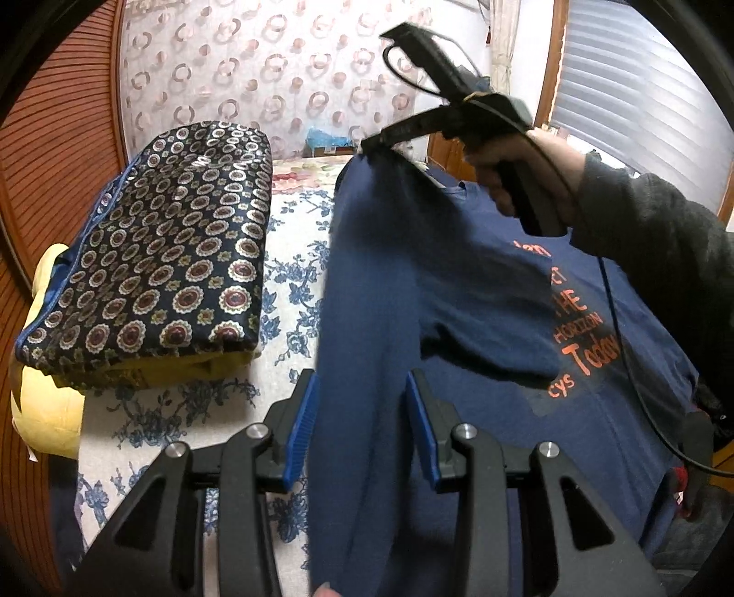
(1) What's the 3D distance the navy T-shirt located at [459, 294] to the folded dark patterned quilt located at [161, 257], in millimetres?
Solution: ~205 mm.
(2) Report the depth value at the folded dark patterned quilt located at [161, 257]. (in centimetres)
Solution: ~12.9 cm.
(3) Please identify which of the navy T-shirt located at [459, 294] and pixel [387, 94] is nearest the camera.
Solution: The navy T-shirt located at [459, 294].
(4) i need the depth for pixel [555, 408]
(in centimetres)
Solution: ~14.8 cm.
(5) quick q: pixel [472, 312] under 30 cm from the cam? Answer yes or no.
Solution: Yes.
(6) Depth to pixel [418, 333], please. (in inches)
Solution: ~6.6 in.
